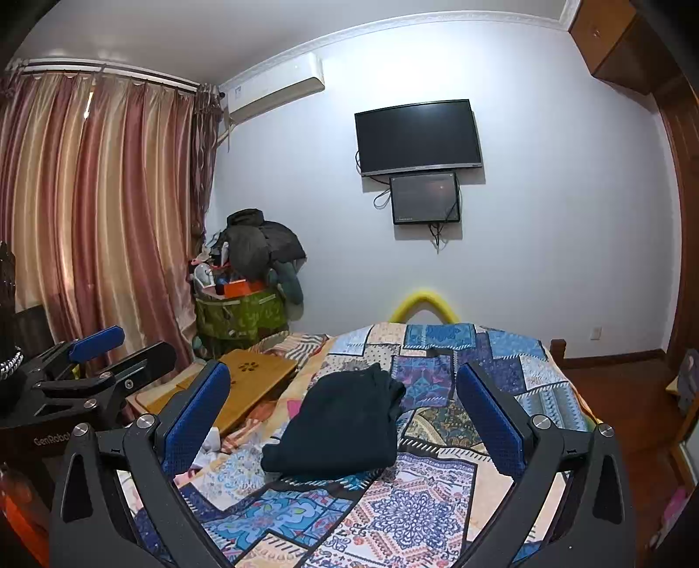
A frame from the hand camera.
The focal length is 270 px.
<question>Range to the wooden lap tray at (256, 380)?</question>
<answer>85.3 cm</answer>
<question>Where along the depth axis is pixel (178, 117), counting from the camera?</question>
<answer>155.8 cm</answer>
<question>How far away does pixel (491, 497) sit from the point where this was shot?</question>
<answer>28.5 cm</answer>
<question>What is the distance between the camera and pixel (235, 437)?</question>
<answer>62.7 cm</answer>
